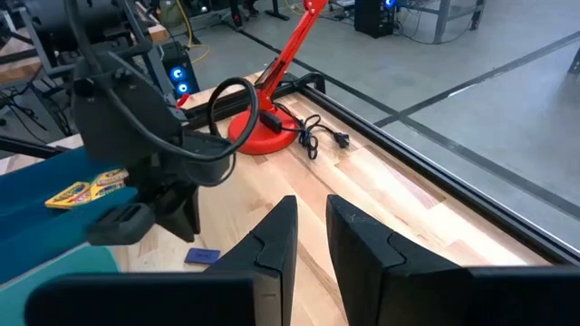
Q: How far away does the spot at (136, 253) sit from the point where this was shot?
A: about 0.43 metres
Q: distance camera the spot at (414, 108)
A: about 2.21 metres
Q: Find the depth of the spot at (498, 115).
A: about 2.01 metres
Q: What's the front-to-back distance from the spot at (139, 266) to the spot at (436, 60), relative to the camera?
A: about 2.38 metres
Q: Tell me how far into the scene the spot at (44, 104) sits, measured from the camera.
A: about 1.41 metres
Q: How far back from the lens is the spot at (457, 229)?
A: about 0.39 metres
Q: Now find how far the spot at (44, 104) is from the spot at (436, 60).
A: about 3.00 metres
